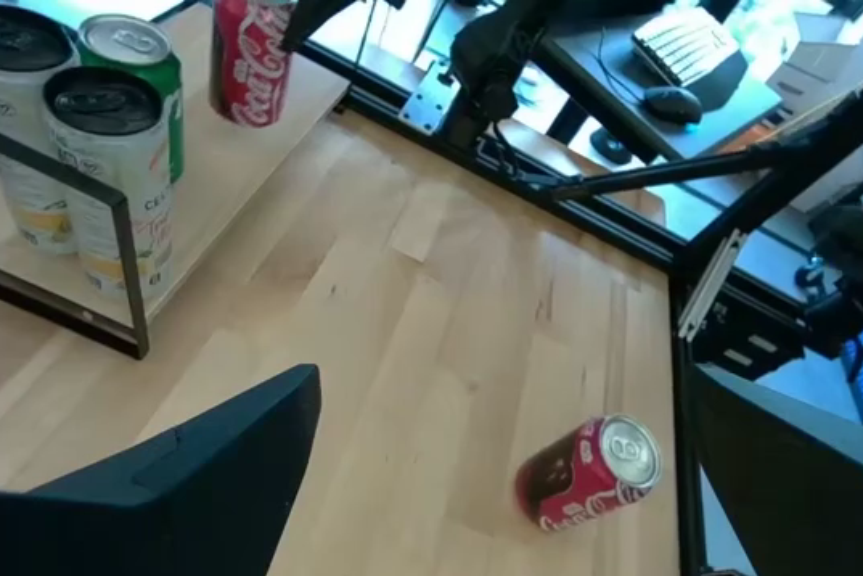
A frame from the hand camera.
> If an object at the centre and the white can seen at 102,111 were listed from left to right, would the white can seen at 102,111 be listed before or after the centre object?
before
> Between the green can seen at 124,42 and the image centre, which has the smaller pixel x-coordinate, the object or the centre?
the object
